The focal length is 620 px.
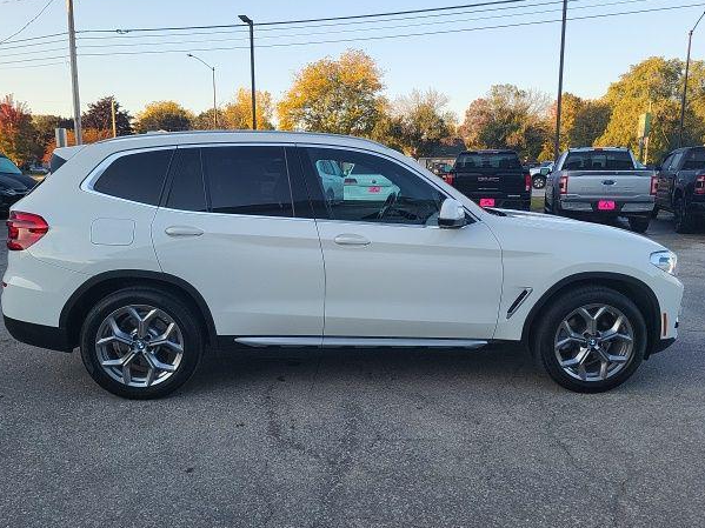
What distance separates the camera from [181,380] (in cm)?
425

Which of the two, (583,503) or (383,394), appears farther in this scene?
(383,394)

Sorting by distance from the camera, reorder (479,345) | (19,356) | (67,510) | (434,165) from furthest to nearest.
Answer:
1. (434,165)
2. (19,356)
3. (479,345)
4. (67,510)

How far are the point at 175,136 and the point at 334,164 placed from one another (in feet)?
3.75

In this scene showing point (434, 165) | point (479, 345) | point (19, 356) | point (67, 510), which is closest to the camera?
point (67, 510)

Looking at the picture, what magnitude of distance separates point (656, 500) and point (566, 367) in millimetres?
1401

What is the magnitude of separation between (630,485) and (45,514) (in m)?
2.88

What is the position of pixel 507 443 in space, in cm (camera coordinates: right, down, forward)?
(91, 105, 361)

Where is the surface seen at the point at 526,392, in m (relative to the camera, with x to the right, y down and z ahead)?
(1.25, 0.92, 4.45)

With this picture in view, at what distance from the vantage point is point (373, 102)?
159ft

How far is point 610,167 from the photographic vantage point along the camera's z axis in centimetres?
1405

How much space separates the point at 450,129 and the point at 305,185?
60425 millimetres

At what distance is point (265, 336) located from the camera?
4.25 metres

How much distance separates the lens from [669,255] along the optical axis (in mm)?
4459

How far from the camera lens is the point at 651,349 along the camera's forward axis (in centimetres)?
447

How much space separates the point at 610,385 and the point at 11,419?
406 centimetres

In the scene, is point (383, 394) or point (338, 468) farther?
point (383, 394)

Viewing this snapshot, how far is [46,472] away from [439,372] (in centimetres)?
283

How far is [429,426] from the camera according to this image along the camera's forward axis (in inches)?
152

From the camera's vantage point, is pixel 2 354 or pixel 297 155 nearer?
pixel 297 155

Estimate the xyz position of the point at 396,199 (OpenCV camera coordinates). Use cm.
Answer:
(30, -45, 431)

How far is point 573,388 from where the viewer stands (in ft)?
14.4

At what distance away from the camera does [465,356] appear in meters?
5.26
